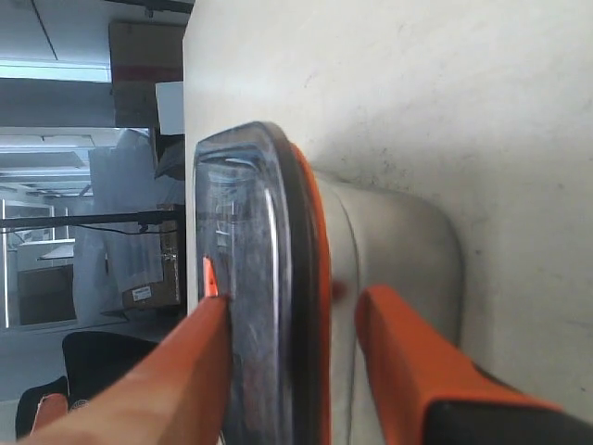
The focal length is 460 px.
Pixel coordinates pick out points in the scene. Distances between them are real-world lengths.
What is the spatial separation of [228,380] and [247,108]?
0.390 meters

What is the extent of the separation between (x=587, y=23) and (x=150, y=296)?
2148 millimetres

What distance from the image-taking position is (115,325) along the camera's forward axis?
2.089 metres

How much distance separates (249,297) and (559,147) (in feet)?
0.337

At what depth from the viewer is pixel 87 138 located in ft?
14.743

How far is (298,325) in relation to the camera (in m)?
0.114

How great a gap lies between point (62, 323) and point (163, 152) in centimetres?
105.7

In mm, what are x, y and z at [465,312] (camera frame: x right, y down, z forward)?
(63, 41, 171)

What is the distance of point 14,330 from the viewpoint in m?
2.391

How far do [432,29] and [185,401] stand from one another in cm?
16.8

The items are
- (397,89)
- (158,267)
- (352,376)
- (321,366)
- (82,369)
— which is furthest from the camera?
(158,267)

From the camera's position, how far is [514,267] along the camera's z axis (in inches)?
5.85

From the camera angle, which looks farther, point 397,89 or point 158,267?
point 158,267

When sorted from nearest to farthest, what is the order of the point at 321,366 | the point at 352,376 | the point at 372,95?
1. the point at 321,366
2. the point at 352,376
3. the point at 372,95

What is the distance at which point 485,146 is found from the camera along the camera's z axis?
16.0 centimetres

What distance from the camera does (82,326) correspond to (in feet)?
6.950

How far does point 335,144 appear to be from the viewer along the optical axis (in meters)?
0.273

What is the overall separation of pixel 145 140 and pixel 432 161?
2.171 metres

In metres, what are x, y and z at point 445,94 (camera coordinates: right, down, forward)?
(0.059, -0.043, 0.180)

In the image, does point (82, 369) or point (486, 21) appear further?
point (82, 369)

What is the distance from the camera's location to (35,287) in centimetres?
247.5

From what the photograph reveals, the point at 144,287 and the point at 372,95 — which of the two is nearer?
the point at 372,95

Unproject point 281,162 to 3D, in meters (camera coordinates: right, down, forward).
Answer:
(-0.004, -0.011, 0.126)
